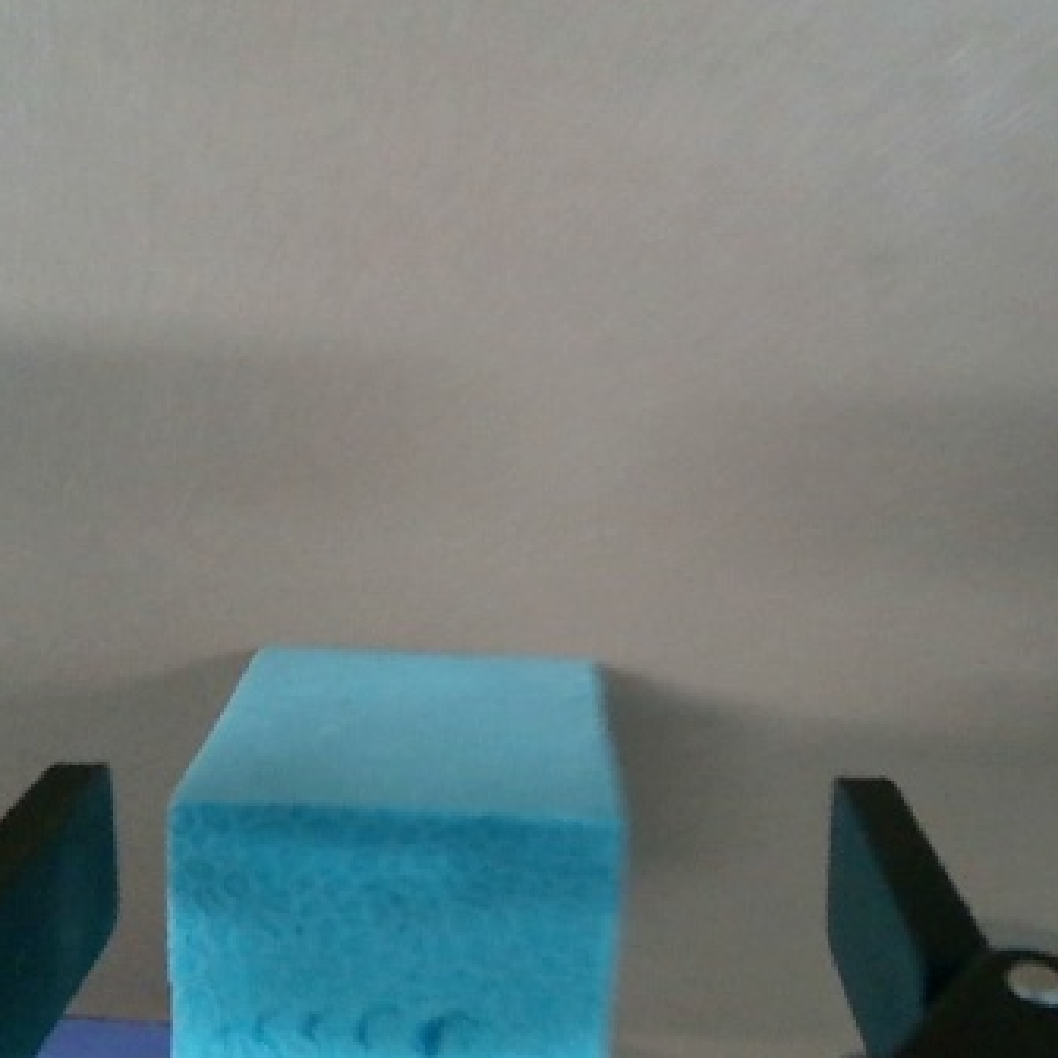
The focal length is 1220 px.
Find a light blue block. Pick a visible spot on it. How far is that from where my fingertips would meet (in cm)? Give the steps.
Where the fingertips would meet: pixel (475, 840), depth ~ 16.4 cm
Light blue block: pixel (398, 823), depth ~ 14.2 cm
Ahead = object depth - fingertip depth = 14.2 - 16.4 = -2.2 cm
Right of the fingertips ~ -0.8 cm
Down from the fingertips ~ -1.0 cm
Total distance = sqrt(ahead**2 + right**2 + down**2) = sqrt((-2.2)**2 + (-0.8)**2 + (-1.0)**2) = 2.5 cm
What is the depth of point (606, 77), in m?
0.202
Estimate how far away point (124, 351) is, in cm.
20.5
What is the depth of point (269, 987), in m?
0.144
